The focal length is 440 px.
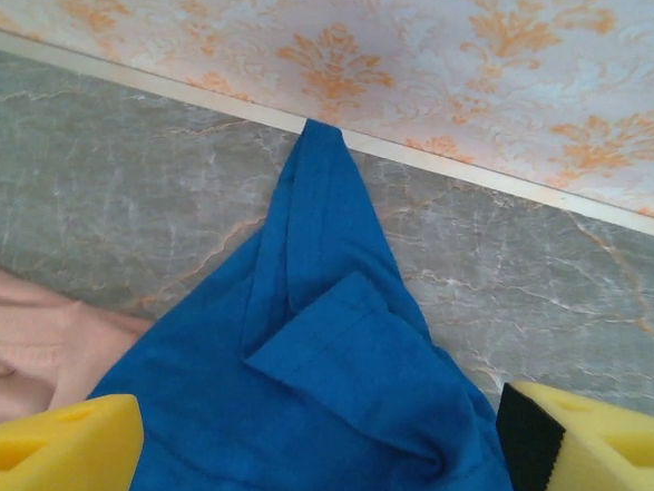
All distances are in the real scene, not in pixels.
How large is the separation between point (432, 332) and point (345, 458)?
74mm

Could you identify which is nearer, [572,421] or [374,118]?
[572,421]

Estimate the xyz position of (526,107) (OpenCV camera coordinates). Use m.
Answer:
(0.092, -0.064, 0.205)

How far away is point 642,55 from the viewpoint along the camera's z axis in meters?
0.163

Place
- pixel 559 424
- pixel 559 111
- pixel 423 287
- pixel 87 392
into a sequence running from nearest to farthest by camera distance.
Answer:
1. pixel 559 424
2. pixel 87 392
3. pixel 559 111
4. pixel 423 287

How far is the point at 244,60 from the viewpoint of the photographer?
23.2 centimetres

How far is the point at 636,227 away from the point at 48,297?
305 mm

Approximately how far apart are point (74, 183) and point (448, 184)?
0.678 ft

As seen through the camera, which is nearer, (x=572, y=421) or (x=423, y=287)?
(x=572, y=421)

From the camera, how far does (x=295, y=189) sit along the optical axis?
0.233 metres

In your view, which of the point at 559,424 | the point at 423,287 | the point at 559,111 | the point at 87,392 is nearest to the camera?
the point at 559,424

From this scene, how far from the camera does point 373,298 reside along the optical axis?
0.209m

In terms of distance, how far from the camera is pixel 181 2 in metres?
0.206

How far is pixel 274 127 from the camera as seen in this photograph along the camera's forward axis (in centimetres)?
24.9

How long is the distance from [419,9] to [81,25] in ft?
0.643

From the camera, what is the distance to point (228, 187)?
0.783ft

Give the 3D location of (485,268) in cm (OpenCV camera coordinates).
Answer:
(8.3, 1.2, 23.3)

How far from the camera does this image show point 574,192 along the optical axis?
251mm

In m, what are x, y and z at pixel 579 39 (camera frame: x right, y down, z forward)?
(0.094, -0.076, 0.164)

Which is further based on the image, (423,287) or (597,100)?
(423,287)

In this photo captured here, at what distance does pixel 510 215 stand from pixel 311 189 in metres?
0.110

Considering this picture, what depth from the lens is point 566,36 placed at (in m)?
0.164

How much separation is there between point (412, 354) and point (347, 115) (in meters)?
0.136
